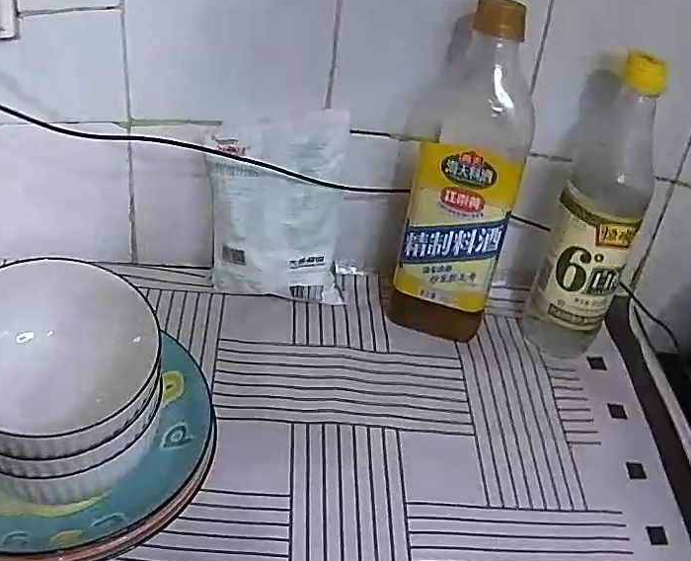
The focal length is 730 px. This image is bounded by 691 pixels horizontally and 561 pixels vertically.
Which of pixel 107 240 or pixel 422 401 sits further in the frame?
pixel 107 240

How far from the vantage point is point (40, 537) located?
350 mm

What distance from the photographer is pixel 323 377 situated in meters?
0.518

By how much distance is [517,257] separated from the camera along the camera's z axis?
619mm

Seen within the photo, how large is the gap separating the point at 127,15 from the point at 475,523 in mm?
413

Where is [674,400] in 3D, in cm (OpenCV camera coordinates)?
(27.4, 8.8, 56.0)

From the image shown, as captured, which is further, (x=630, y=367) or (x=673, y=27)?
(x=630, y=367)

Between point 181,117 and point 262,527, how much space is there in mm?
305

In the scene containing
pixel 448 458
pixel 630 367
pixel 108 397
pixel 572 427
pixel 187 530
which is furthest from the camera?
pixel 630 367

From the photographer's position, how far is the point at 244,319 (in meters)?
0.558

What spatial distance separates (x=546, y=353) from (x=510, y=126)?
195mm

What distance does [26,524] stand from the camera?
14.14 inches

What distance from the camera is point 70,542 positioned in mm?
343

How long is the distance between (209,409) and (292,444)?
7.4 centimetres

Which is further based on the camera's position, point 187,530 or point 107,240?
point 107,240

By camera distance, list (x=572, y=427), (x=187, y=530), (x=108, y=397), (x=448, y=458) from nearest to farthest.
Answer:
(x=108, y=397), (x=187, y=530), (x=448, y=458), (x=572, y=427)

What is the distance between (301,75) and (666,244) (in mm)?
352

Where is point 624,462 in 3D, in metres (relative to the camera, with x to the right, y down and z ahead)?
(0.205, 0.123, 0.495)

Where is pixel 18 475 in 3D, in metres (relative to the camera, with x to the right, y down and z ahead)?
(-0.160, 0.093, 0.326)

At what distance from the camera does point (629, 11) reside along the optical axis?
0.499 m

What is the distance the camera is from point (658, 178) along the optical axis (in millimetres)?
585

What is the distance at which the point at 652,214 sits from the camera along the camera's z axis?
0.605 metres

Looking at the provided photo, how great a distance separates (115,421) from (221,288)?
0.860 feet
